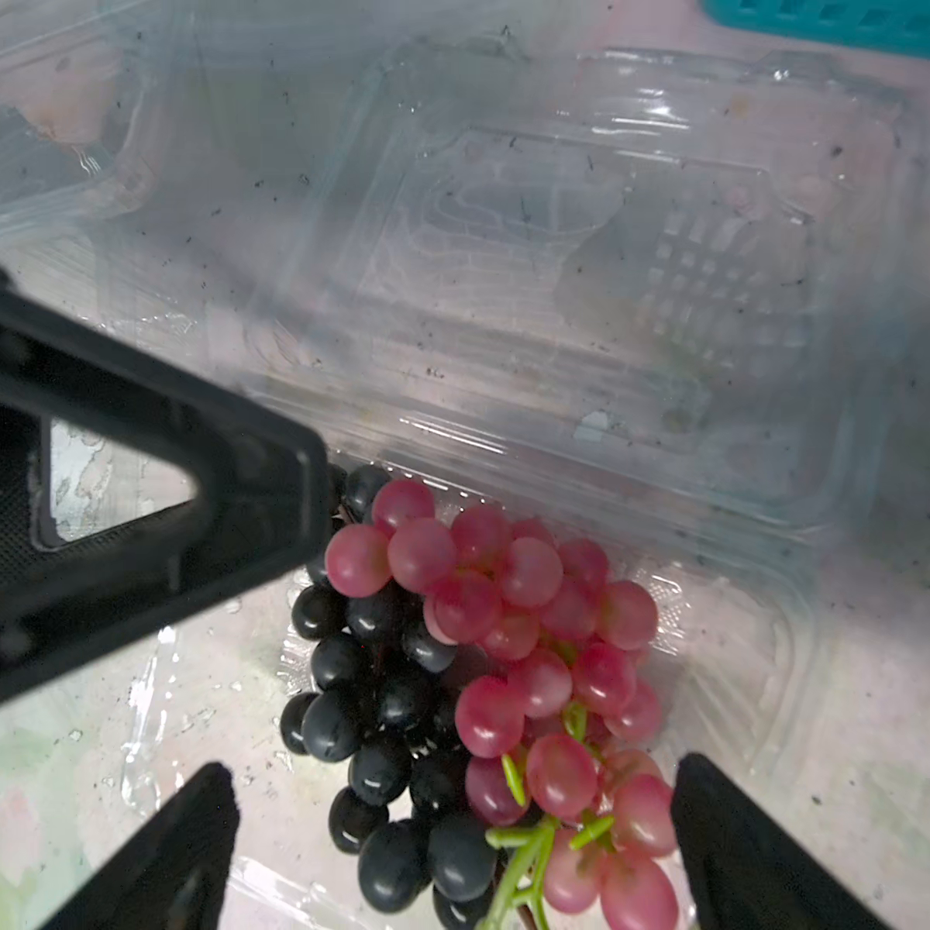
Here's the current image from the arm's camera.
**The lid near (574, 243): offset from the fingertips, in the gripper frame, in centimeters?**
4.7 centimeters to the right / 7.4 centimeters up / 13.6 centimeters forward

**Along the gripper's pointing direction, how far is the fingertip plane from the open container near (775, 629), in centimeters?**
Approx. 6.7 centimeters

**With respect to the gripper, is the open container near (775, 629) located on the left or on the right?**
Right

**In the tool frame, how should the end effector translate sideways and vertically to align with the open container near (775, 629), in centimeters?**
10.7 centimeters to the right / 2.7 centimeters down

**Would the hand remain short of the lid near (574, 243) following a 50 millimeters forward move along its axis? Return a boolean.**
True

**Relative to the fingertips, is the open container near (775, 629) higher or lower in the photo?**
Higher

